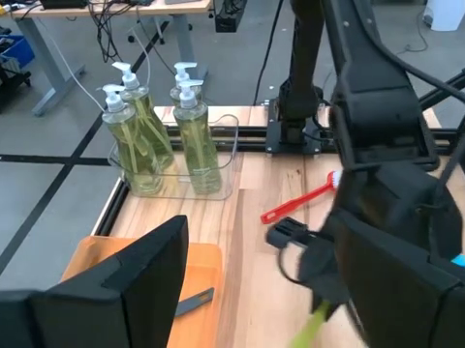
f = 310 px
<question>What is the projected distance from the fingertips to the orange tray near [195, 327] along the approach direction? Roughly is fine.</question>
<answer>The orange tray near [195, 327] is 29 cm ahead.</answer>
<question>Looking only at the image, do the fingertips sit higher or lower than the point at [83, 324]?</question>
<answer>In the image, the fingertips appear higher than the point at [83, 324].</answer>
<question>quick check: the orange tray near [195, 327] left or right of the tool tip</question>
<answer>Confirmed: left.</answer>
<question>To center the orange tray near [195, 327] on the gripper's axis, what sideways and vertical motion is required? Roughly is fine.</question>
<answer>It's 7 cm left and 34 cm down.</answer>
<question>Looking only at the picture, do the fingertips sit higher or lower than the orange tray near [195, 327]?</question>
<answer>In the picture, the fingertips appear higher than the orange tray near [195, 327].</answer>
